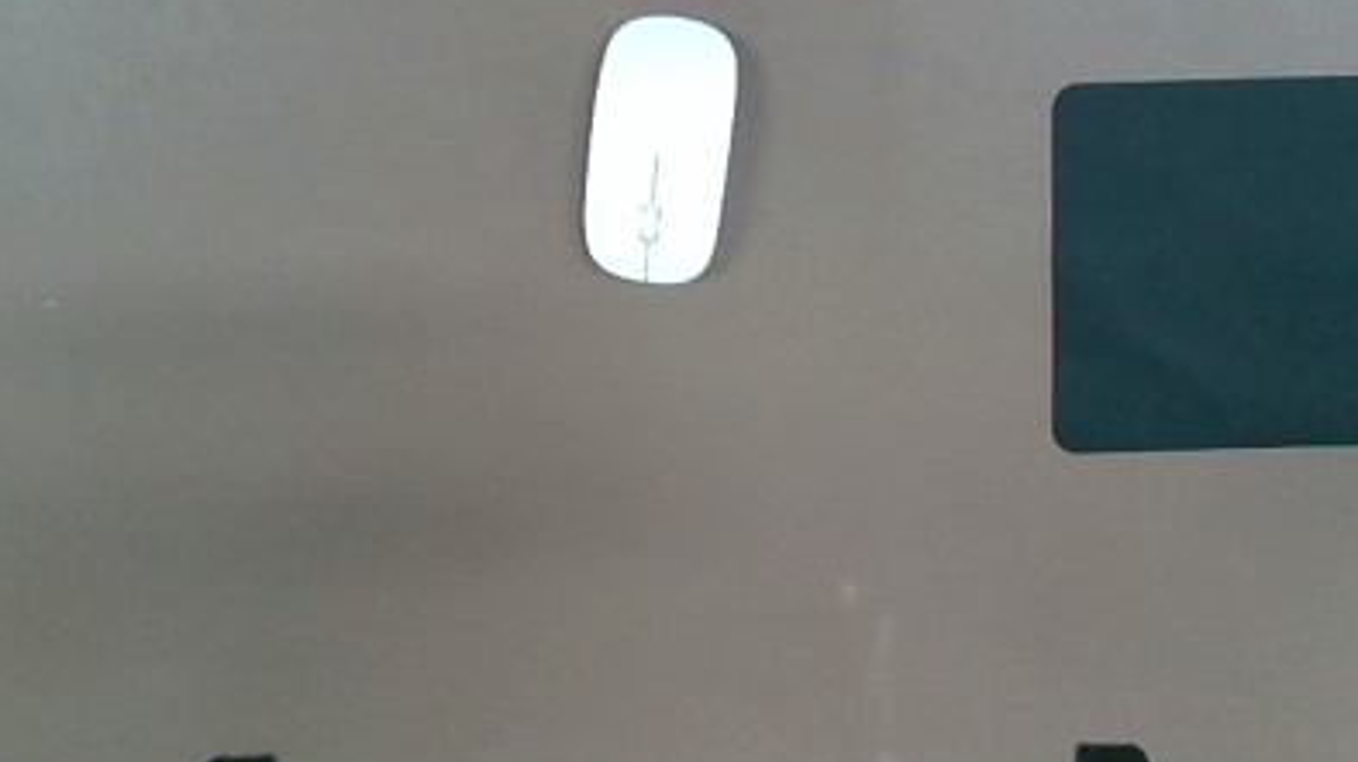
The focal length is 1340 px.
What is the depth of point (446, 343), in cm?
58.9
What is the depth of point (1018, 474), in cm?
59.7
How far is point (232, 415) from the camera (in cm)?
59.5
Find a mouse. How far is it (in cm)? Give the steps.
Position in the image: (663, 118)
Edge pixels: (642, 280), (676, 20)
Size in pixels = √((676 − 642)² + (280 − 20)²) = 262 px
Actual size ≈ 11.1 cm
Depth = focal length × actual size / size in pixels = 1340 × 11.1 / 262 = 56.8 cm
